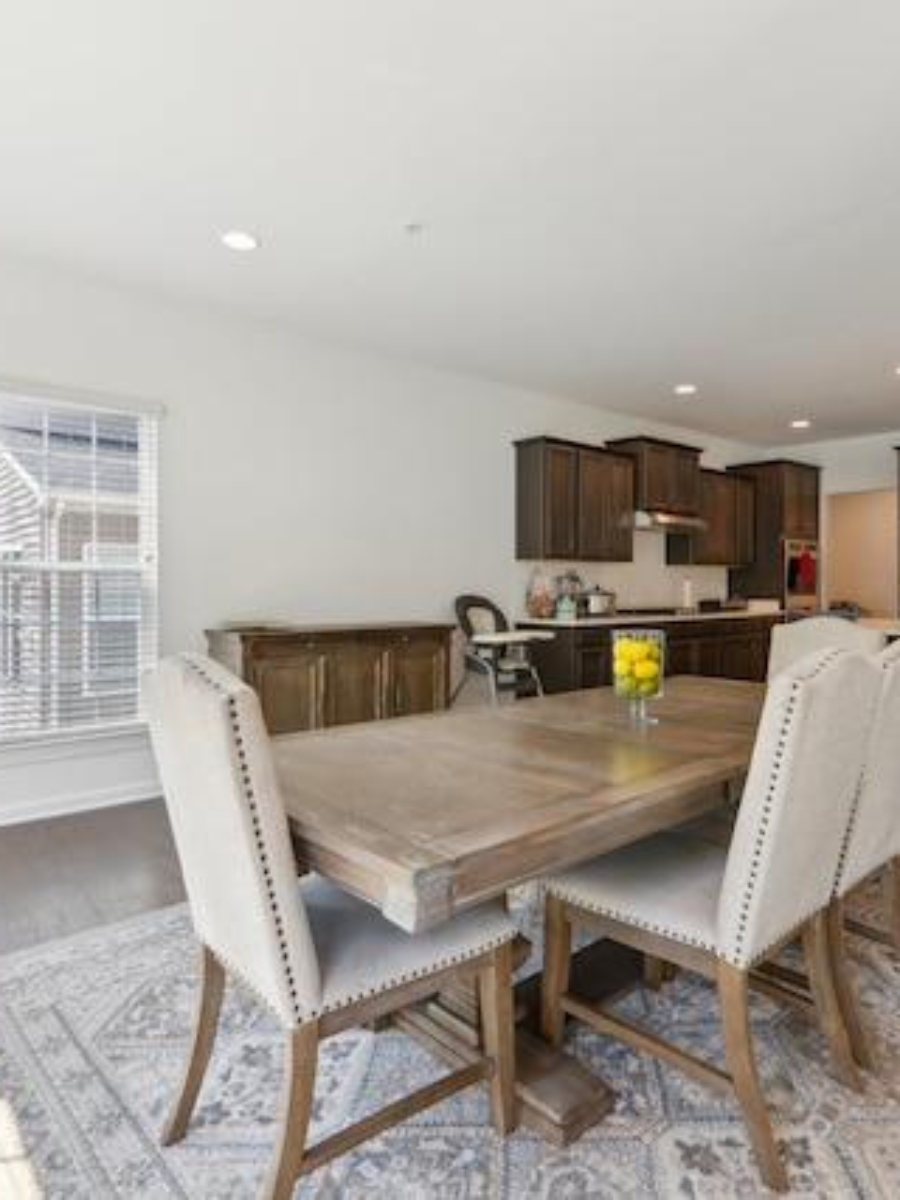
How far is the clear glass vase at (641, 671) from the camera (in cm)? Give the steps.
Edge pixels: (638, 630), (638, 724)
True size ≈ 28.6 cm
Apparent size = 724 - 630 = 94 px
Focal length ≈ 760 px
Distance from the camera = focal length · true size / apparent size = 760 · 28.6 / 94 = 231.2 cm
